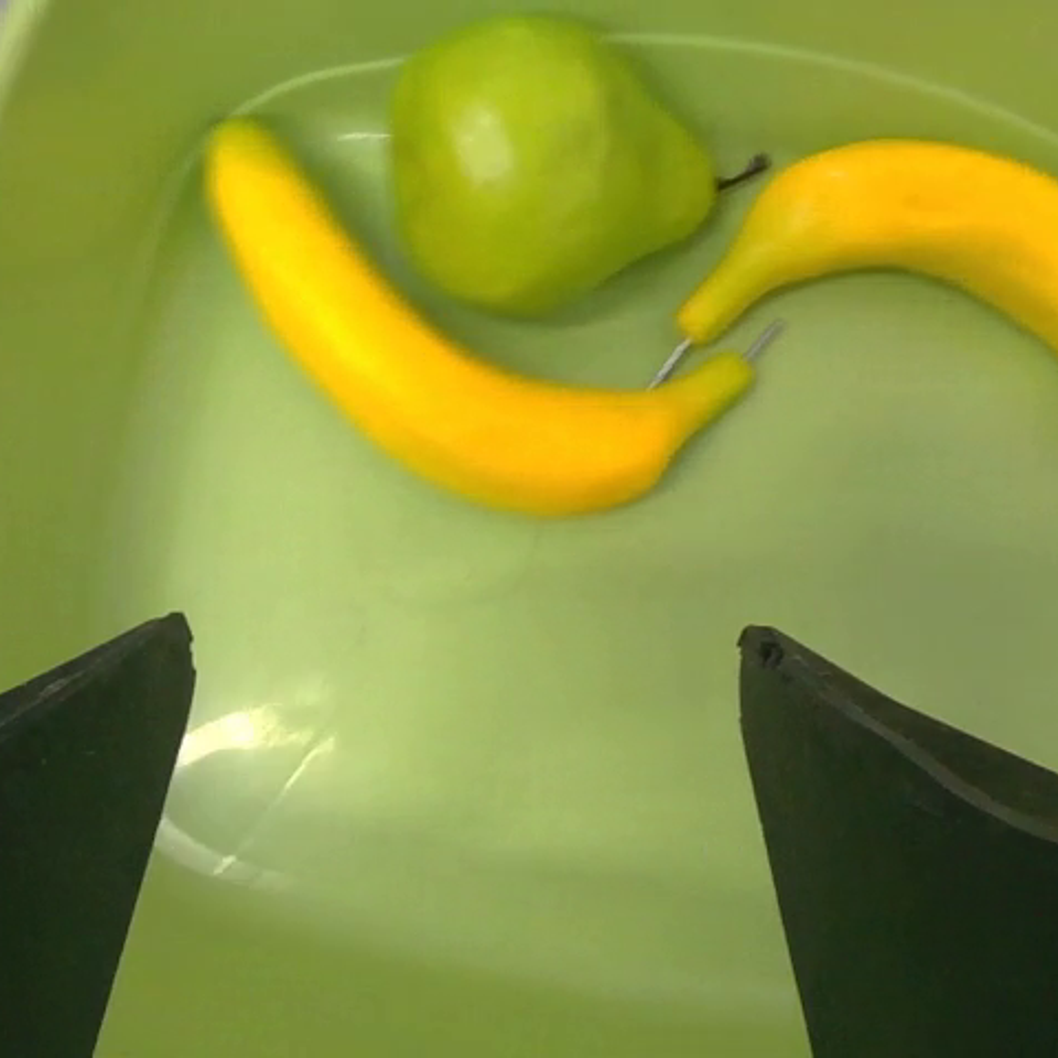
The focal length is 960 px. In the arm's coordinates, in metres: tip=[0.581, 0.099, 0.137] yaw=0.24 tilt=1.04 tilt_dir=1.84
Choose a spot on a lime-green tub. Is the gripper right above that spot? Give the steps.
Lime-green tub: pixel (461, 876)
Going straight down, the gripper lands at: (502, 663)
Gap right in the image ≈ -0.011 m
Gap up in the image ≈ -0.057 m
Image right, in the arm's axes = (cos(yaw), sin(yaw)) = (cos(0.24), sin(0.24)) = (0.971, 0.238)
Image up, in the arm's axes = (-sin(yaw), cos(yaw)) = (-0.238, 0.971)
Move = gap right × image right + gap up × image up = -0.011 × (0.971, 0.238) + (-0.057) × (-0.238, 0.971) = (0.003, -0.058) m
Goal = tip + move = (0.581, 0.099) + (0.003, -0.058) = (0.584, 0.041) m
Distance to move = √(0.003² + (-0.058)²) = 0.058 m
Lined up (within 0.02 m)? 0.058 ≥ 0.02, so no
